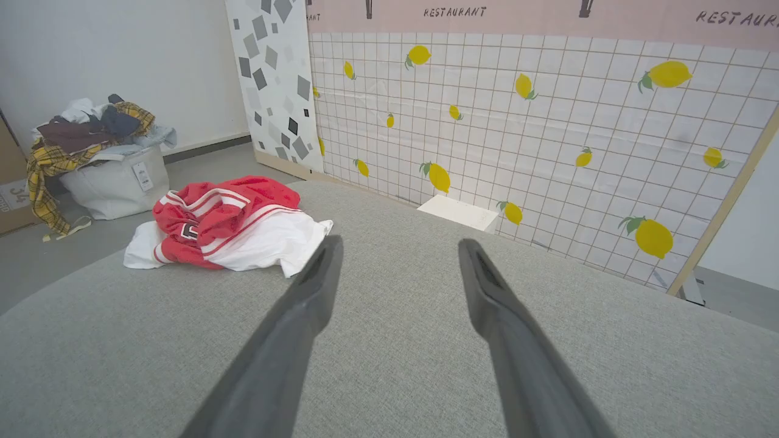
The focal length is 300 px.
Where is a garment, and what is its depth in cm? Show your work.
Pixel: (231, 225)
Opposite edges: (156, 220), (329, 230)
Size in the image = sqrt((329 - 156)^2 + (230 - 220)^2) = 173 px
True size: about 20.7 cm
Depth = focal length * true size / size in the image = 300 * 20.7 / 173 = 35.9 cm
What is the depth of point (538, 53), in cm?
70.1
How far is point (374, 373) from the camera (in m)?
0.238
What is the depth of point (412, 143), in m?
1.013
